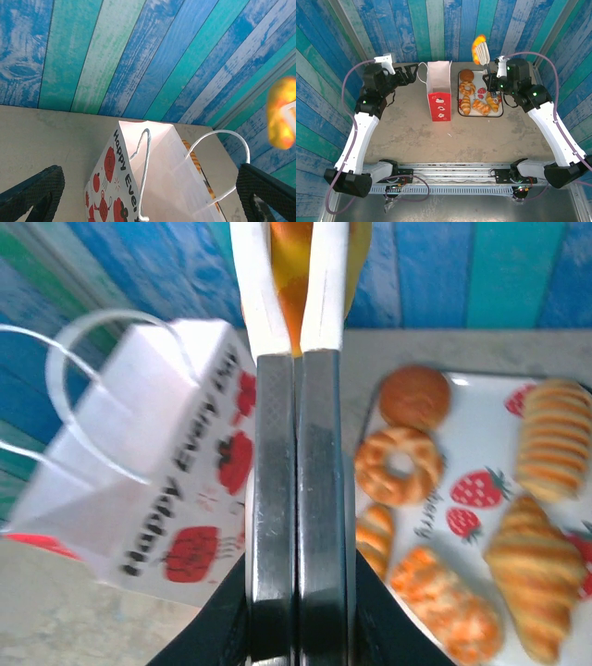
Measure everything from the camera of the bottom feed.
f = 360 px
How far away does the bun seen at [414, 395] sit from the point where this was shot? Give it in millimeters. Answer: About 455 millimeters.
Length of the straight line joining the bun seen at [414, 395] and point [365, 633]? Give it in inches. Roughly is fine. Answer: About 17 inches.
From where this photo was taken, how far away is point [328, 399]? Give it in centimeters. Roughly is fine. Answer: About 8 centimeters.
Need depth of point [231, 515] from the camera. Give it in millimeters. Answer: About 320 millimeters.
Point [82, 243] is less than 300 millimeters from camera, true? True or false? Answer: False.
